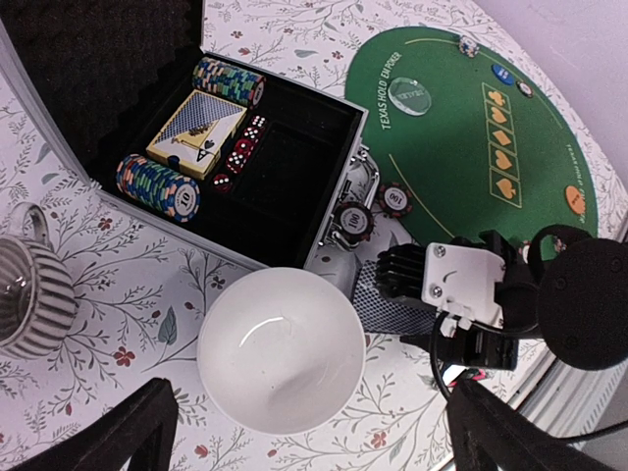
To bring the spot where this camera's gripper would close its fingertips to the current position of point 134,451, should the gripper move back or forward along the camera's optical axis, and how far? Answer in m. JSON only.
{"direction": "back", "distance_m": 0.024}

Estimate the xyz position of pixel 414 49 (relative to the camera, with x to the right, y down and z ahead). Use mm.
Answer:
(163, -286, 457)

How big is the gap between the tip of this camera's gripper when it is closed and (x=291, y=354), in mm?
181

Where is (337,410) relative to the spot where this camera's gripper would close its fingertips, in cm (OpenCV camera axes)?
(1.7, 7.1, 11.4)

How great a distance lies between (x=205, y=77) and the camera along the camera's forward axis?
314 millimetres

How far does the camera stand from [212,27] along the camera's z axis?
1.299 ft

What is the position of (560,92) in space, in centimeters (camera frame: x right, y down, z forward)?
(57.9, -32.2, 58.1)

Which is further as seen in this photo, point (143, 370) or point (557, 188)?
point (557, 188)

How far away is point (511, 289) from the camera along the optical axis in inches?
7.69

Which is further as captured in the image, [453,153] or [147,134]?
[453,153]

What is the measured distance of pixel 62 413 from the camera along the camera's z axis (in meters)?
0.21

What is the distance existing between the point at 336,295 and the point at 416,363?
5.00 inches

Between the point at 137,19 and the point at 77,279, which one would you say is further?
the point at 77,279

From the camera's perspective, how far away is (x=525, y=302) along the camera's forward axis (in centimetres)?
18.6

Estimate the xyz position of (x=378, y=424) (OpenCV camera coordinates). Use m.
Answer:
(0.061, 0.175, 0.266)

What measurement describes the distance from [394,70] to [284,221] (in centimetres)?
29.2

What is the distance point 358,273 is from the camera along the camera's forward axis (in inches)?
11.99

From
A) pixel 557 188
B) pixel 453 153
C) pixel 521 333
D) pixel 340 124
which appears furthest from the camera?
pixel 557 188

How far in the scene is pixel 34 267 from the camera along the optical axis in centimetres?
18.6

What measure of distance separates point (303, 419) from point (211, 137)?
25.5 cm

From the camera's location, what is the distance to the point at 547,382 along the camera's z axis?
1.036 ft

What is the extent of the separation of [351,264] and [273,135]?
0.507ft

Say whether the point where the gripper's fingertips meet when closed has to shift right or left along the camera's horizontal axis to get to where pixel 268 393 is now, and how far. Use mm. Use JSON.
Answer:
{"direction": "left", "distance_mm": 35}

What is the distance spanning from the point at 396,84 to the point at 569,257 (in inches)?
13.91

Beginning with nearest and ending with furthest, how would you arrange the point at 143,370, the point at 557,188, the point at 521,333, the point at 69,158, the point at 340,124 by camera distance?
the point at 521,333, the point at 69,158, the point at 143,370, the point at 340,124, the point at 557,188

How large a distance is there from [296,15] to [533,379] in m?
0.60

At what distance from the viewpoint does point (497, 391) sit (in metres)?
0.30
